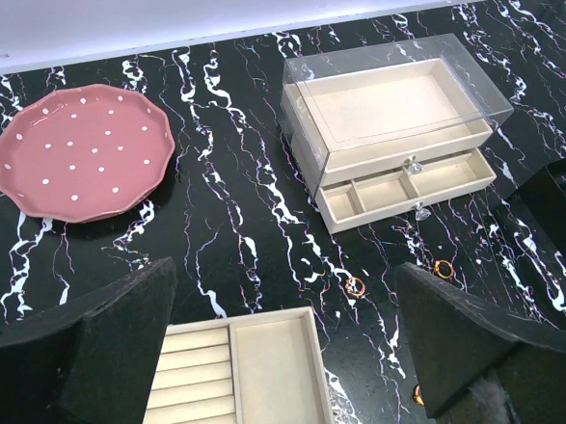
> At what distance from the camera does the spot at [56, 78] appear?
Approximately 518 mm.
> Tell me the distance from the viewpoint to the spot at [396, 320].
That's 400 mm.
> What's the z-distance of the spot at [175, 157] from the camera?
I'd say 474 mm.
